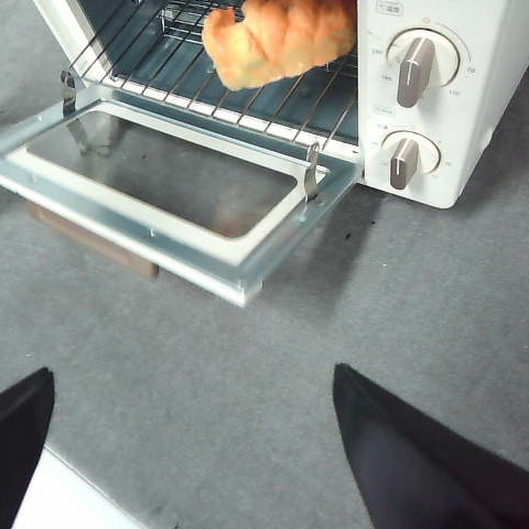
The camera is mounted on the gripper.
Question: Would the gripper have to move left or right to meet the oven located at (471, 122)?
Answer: Right

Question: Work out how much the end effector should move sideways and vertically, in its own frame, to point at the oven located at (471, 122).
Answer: Right: 15.6 cm; up: 4.4 cm

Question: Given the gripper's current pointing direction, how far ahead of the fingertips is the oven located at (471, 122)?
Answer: 18.6 cm

